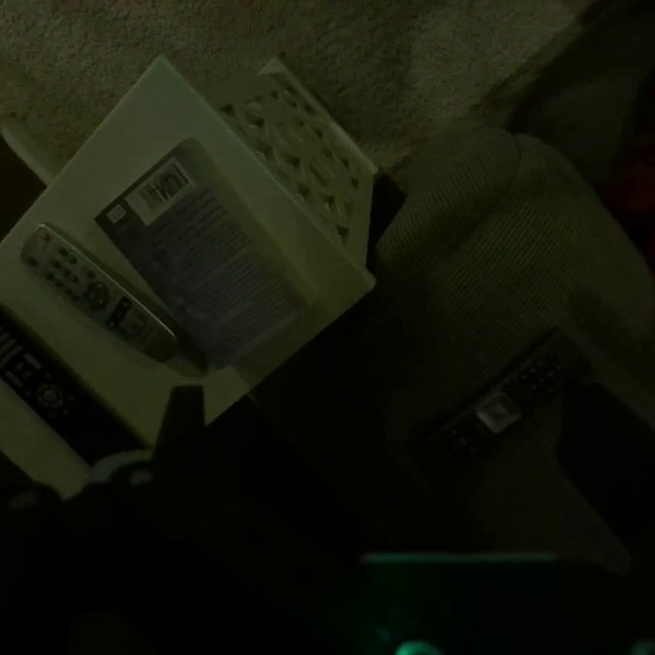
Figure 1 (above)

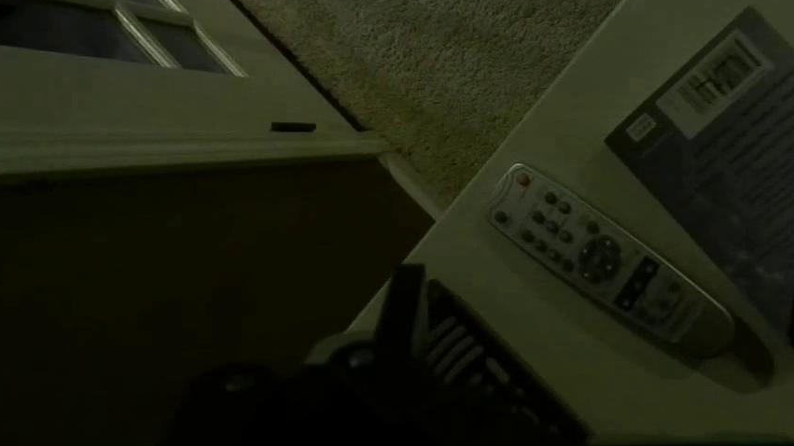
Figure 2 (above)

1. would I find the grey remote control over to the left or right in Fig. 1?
left
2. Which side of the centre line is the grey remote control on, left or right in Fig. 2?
right
